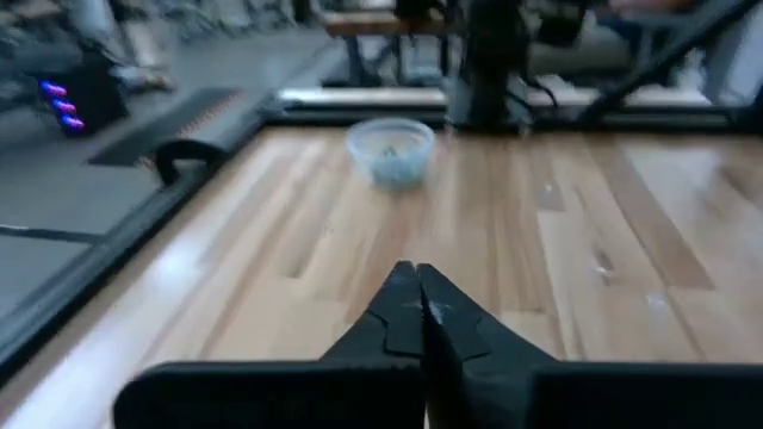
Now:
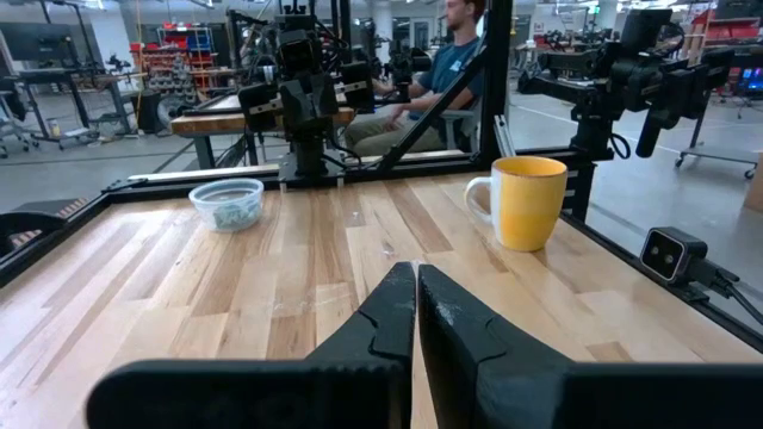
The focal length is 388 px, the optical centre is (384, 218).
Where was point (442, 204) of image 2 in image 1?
[686, 195]
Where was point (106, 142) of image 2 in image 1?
[265, 32]
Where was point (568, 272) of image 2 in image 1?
out of view
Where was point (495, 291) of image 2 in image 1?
out of view
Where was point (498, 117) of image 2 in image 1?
out of view
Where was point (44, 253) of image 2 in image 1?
[201, 186]
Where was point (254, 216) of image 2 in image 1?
[418, 174]
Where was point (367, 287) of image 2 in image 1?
[579, 335]
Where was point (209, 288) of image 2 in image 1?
[365, 280]
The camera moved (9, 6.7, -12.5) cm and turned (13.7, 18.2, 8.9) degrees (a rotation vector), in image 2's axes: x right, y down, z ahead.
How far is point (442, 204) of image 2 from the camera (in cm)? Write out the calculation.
In image 1: (686, 195)
Lens distortion: small
With the camera's turn undone = (686, 195) rotated by (-13.7, -18.2, -8.9) degrees = (524, 254)
Shift in x = 524 - 442 = 82 px
Pixels from centre = 524 - 384 = 140 px
Depth = (focal length · move right - pixels from centre · move ahead) / shift = (388 · 9 - 140 · (-12.5)) / 82 = (3492 - (-1750)) / 82 = 5242 / 82 = 63.9 cm
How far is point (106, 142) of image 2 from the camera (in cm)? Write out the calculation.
In image 1: (265, 32)
Lens distortion: small
With the camera's turn undone = (265, 32) rotated by (-13.7, -18.2, -8.9) degrees = (103, 147)
Shift in y = 147 - 142 = 5 px, too small to triangulate
Depth ≈ 438.0 cm
